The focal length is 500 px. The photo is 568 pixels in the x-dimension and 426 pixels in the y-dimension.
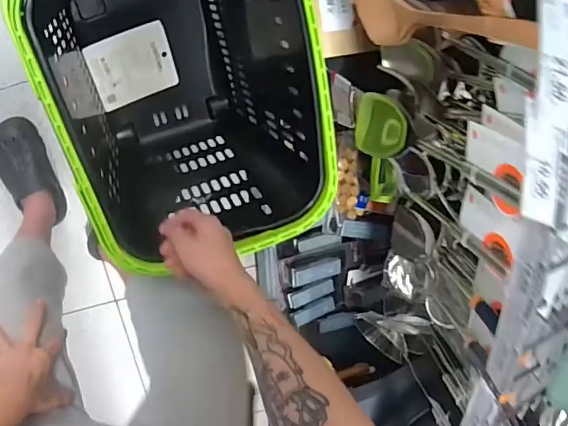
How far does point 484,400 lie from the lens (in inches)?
19.74

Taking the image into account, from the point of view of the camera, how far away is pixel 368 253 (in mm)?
1195

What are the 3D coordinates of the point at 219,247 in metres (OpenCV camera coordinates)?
(-0.073, 0.040, 0.557)

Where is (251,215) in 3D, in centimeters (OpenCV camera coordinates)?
(-5.4, 0.4, 82.2)

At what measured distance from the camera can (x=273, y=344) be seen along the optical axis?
442 millimetres

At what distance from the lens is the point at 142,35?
895mm

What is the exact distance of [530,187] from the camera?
1.262ft

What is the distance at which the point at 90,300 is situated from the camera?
1.18 metres

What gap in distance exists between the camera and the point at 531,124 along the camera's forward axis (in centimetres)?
36.0

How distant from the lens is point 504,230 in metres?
0.59

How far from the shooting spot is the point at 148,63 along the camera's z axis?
93.2 centimetres

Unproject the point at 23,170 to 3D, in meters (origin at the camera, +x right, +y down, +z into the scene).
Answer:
(-0.516, -0.104, 0.907)
